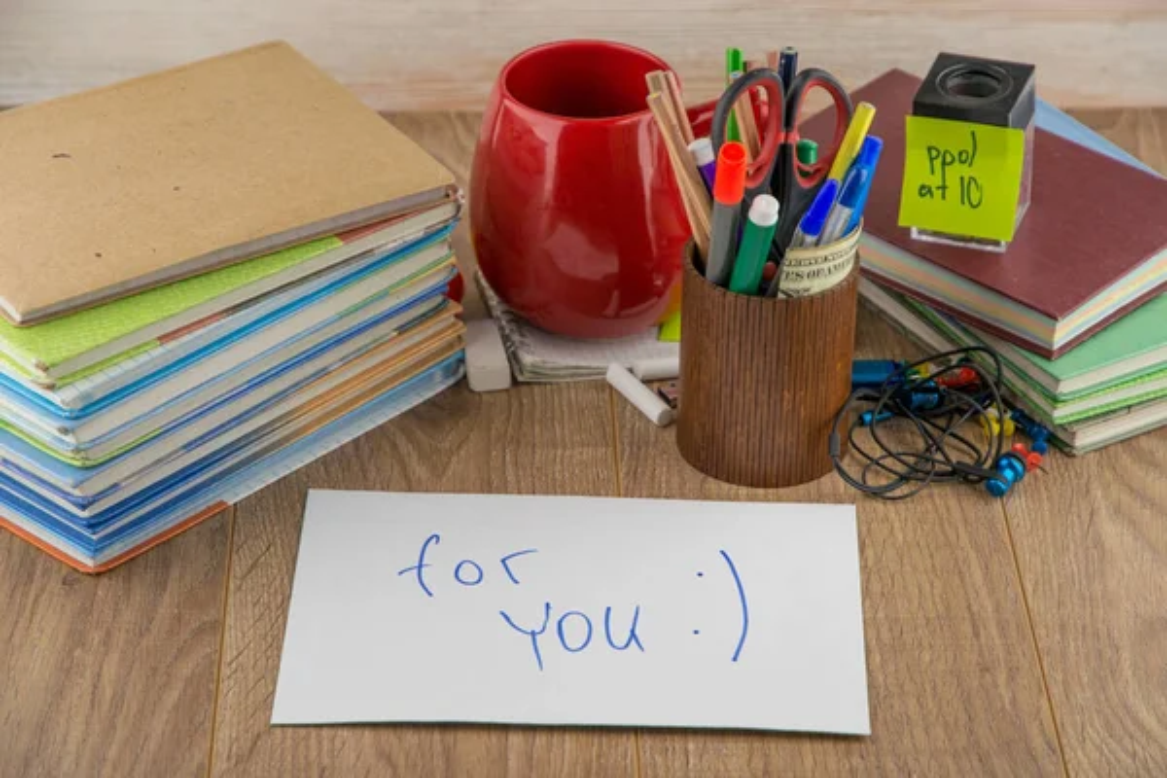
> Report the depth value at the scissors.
0.953 m
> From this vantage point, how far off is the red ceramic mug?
1.027 m
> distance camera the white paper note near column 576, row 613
0.965 m
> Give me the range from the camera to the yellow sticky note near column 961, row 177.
1.044 m
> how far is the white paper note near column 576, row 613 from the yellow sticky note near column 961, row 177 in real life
0.254 m
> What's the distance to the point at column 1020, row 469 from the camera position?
1.019 m
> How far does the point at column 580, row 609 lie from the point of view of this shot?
0.966 m
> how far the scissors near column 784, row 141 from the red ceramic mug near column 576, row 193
0.111 m
